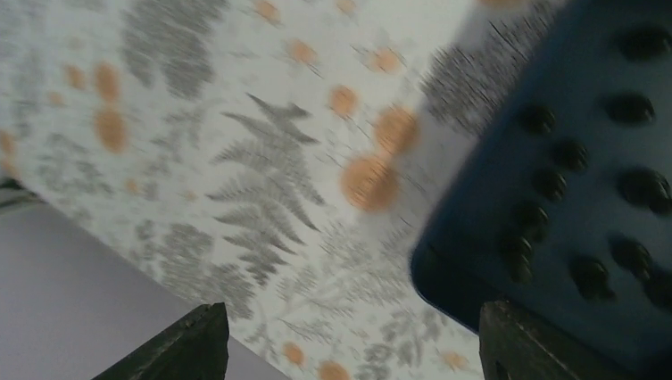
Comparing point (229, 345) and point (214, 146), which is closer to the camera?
point (214, 146)

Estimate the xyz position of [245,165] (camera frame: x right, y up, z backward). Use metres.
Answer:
(-0.068, 0.019, -0.294)

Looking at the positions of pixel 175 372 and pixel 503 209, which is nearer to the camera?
pixel 175 372

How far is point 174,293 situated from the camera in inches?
14.65

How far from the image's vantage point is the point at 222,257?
1.091 ft

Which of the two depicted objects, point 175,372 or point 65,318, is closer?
point 175,372

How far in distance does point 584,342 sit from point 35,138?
493mm

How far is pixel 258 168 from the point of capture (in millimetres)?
290

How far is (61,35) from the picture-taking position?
32.6cm

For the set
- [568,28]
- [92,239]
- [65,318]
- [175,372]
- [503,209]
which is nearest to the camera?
[175,372]

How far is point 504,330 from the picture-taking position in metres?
0.079

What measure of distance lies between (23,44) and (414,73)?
35.3 centimetres

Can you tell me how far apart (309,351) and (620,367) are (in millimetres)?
220

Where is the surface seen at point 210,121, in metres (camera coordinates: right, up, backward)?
(-0.095, 0.052, -0.294)

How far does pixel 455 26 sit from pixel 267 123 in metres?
0.139

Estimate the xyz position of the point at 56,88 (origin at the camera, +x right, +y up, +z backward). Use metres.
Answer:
(-0.251, 0.091, -0.348)

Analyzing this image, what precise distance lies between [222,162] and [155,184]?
0.078 metres

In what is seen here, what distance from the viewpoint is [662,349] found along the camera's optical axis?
217 mm

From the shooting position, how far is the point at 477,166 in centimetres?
22.5

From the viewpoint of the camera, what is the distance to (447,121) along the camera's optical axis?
0.227 metres

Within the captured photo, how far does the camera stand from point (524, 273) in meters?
0.234

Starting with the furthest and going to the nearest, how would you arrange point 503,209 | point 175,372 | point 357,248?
point 357,248 > point 503,209 > point 175,372

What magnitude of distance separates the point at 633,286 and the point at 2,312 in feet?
1.574
